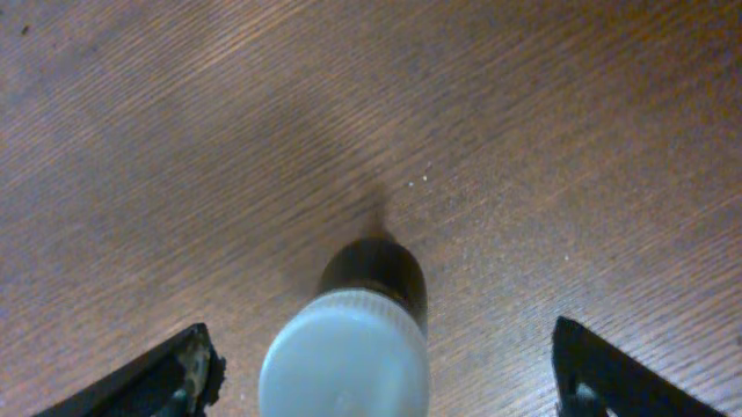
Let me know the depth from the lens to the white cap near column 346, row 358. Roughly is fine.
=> 6 cm
